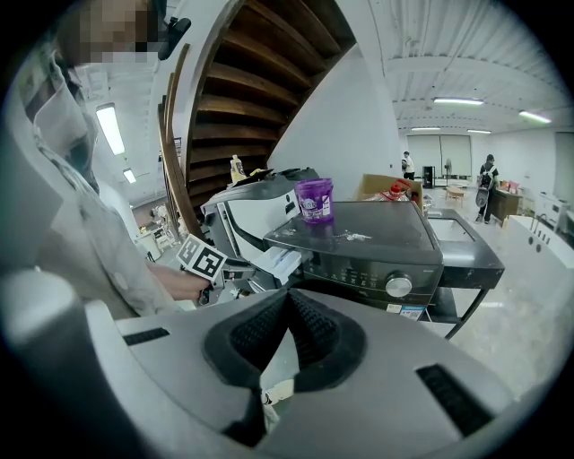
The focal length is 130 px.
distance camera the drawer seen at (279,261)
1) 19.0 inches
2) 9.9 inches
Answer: 1
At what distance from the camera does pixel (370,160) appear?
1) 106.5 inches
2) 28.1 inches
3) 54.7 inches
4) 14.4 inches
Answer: 3
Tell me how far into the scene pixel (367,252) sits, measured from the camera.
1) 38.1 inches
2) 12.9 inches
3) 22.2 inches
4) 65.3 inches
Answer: 2
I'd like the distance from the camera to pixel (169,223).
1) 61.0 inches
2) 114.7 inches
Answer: 2
